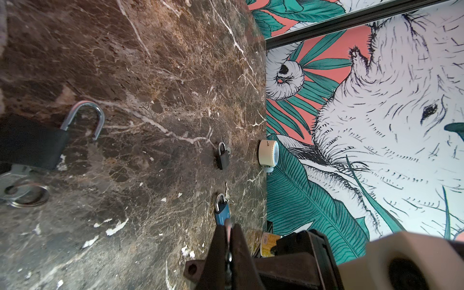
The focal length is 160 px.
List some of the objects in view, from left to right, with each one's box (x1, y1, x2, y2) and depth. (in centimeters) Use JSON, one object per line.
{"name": "blue padlock", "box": [215, 193, 230, 225], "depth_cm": 31.6}
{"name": "black padlock", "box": [218, 142, 230, 170], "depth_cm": 32.7}

